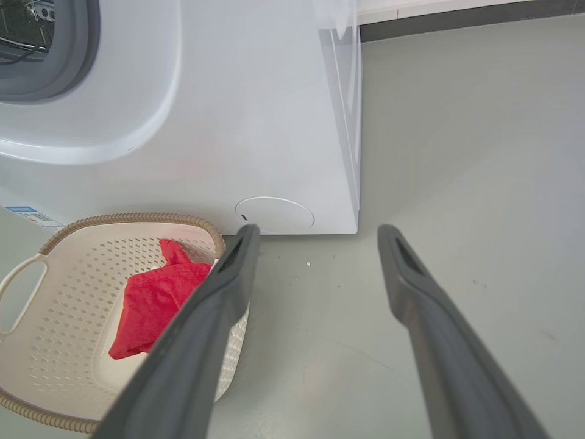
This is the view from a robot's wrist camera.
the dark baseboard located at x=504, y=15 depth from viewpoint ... 0.643m
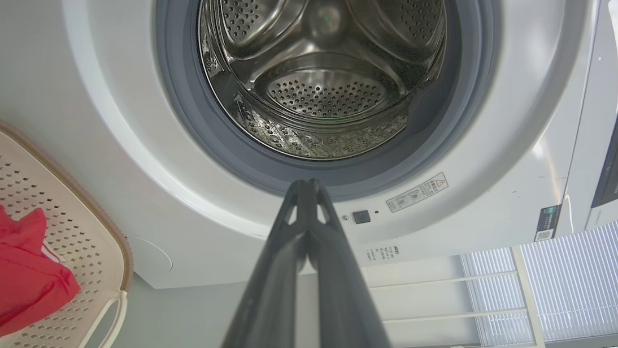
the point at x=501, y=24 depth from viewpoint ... 0.239m
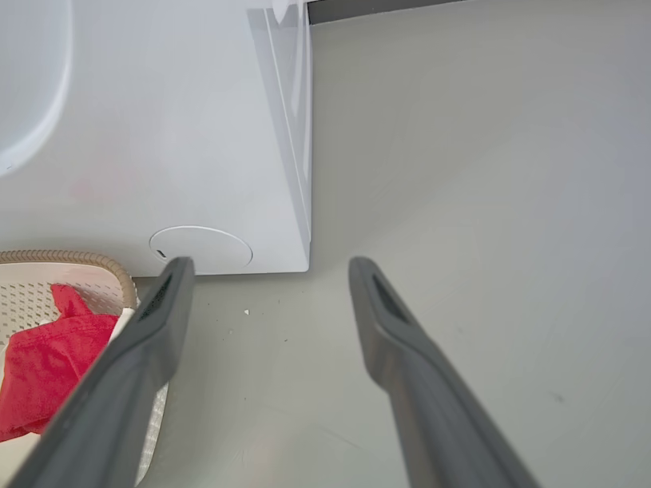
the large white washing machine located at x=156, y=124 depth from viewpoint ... 0.267m
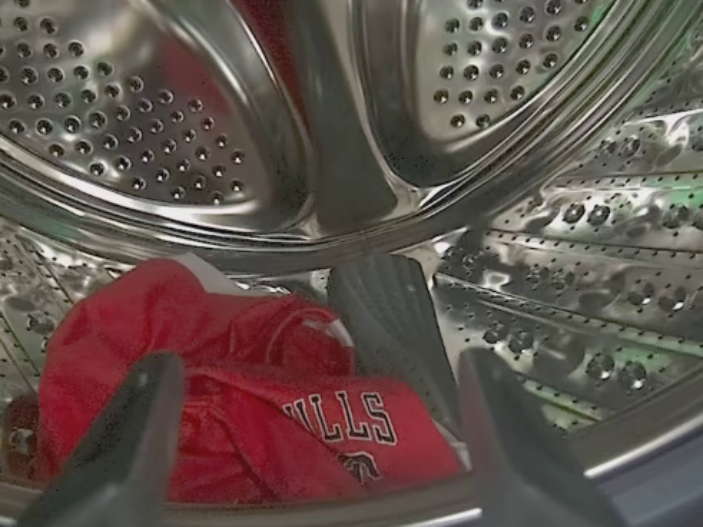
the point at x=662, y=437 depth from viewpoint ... 0.208m
